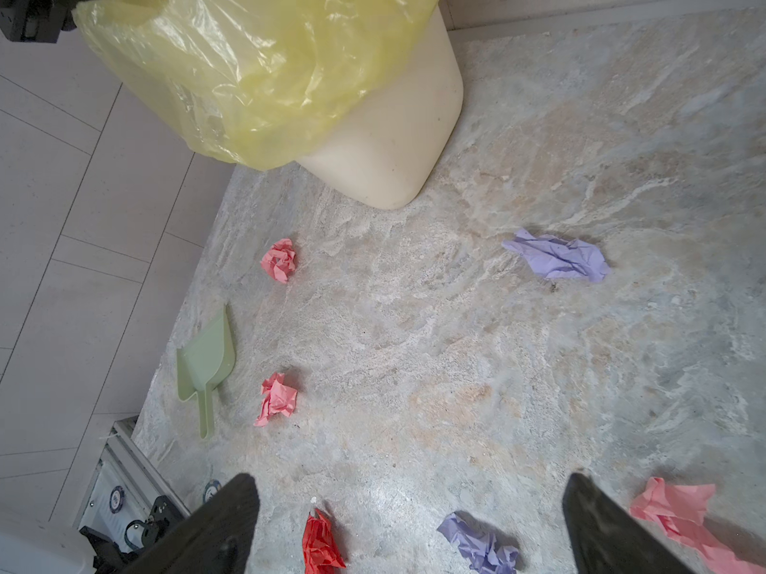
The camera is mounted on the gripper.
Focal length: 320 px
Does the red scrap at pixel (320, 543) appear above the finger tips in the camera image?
no
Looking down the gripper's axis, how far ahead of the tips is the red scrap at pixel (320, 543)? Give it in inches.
around 5.8 inches
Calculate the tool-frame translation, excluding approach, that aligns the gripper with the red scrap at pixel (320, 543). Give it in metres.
0.086 metres left; 0.283 metres down
